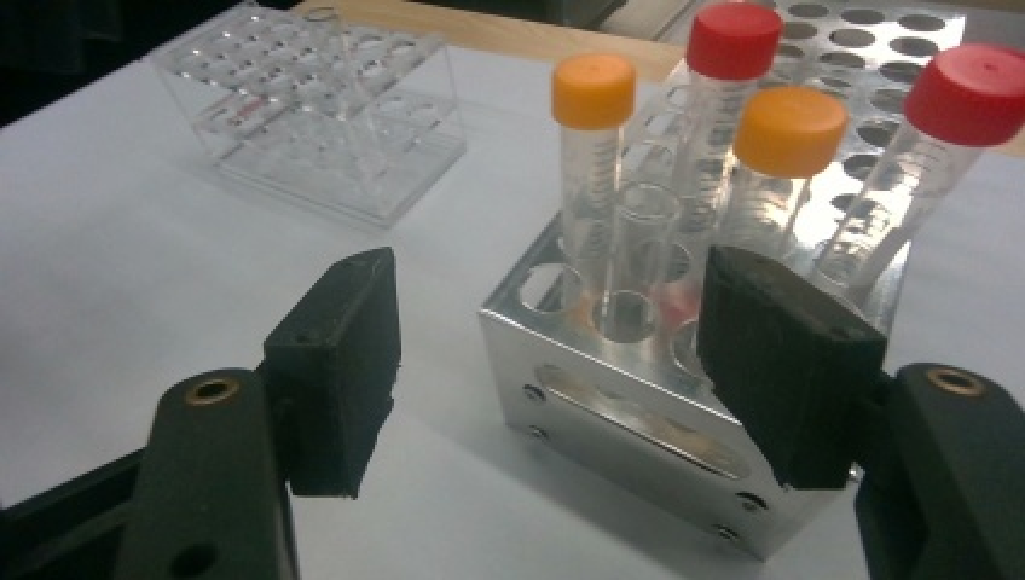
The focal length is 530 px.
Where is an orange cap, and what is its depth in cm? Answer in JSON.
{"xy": [593, 78], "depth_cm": 12.6}
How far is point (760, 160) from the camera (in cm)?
11.3
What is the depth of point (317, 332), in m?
0.072
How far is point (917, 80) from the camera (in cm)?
11.0
